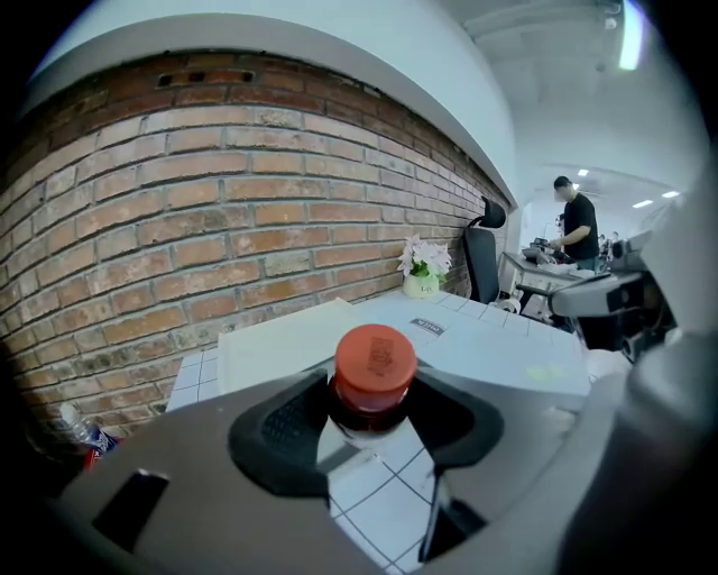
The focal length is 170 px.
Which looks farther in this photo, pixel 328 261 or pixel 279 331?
pixel 328 261

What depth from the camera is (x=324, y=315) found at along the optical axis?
31.1 cm

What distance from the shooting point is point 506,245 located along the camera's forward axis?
6.599ft

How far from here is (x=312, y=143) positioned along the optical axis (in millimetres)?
330

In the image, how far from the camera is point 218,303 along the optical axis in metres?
0.305

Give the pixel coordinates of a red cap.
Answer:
(374, 370)

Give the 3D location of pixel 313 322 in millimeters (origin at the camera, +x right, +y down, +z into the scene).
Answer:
(-81, 62, 288)

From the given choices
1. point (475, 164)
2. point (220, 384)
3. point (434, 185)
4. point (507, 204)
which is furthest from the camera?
point (507, 204)

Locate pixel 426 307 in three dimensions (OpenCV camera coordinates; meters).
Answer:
(0.204, 0.060, 0.495)

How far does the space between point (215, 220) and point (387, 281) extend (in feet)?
1.724

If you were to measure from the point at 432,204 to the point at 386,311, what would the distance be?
0.524 m

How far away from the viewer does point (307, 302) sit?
439 millimetres

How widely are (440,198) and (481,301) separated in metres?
0.599

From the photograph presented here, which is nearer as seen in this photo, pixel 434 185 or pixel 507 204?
pixel 434 185

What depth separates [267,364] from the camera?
19.4 cm

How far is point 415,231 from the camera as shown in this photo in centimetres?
63.4

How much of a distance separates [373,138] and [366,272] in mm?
422

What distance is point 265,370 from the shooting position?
0.607ft
